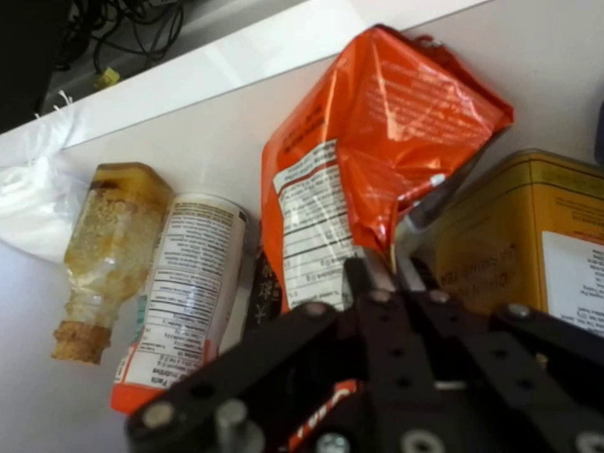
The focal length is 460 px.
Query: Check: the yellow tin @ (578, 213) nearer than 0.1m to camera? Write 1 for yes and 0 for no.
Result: 0
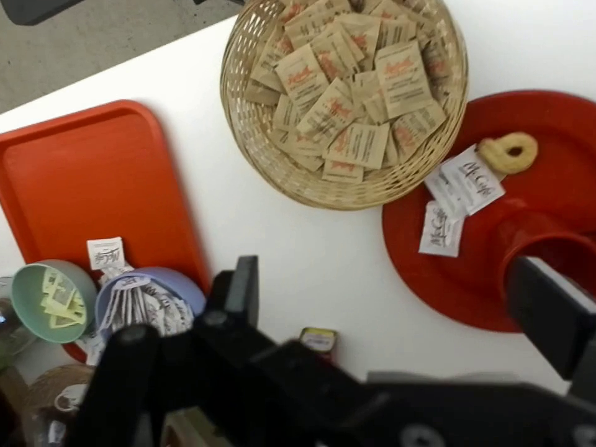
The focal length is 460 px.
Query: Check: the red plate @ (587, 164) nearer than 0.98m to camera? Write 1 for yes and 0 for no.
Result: 1
